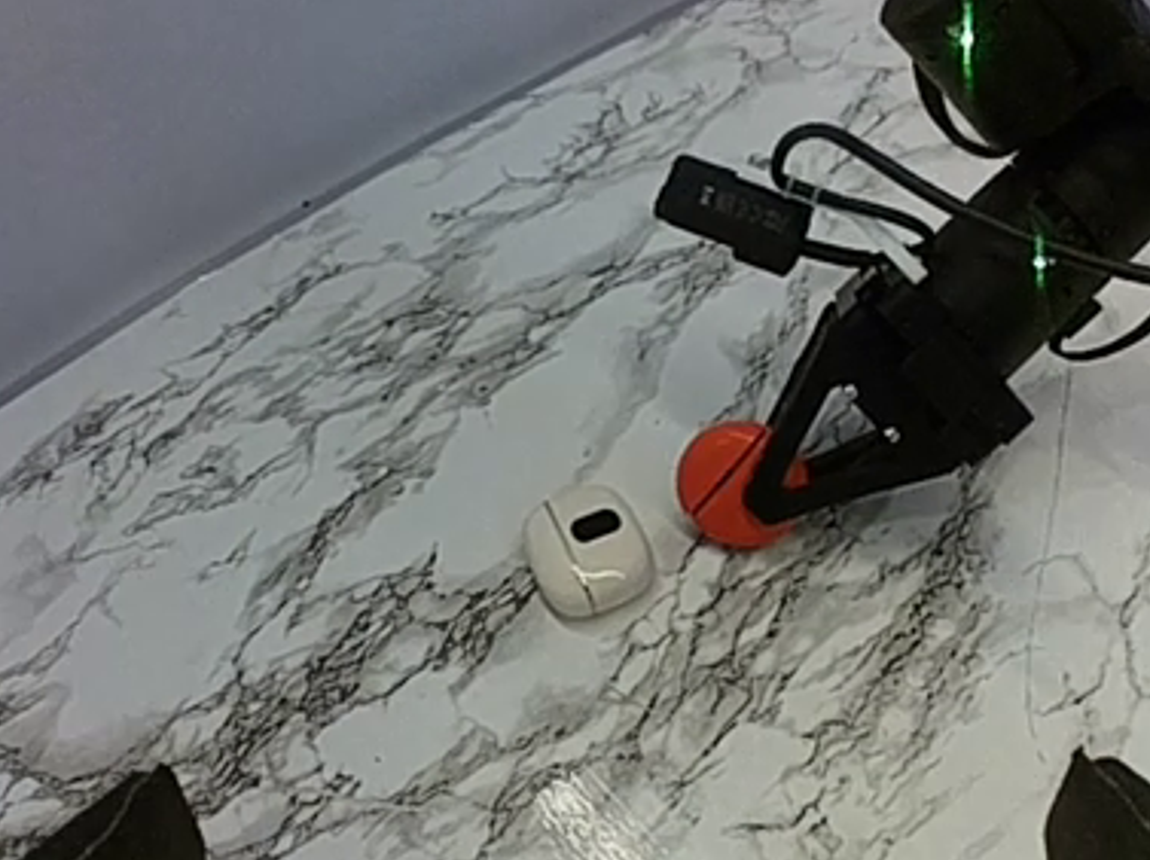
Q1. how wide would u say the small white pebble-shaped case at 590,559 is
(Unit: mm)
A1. 43 mm

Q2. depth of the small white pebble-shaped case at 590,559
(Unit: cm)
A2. 37.6 cm

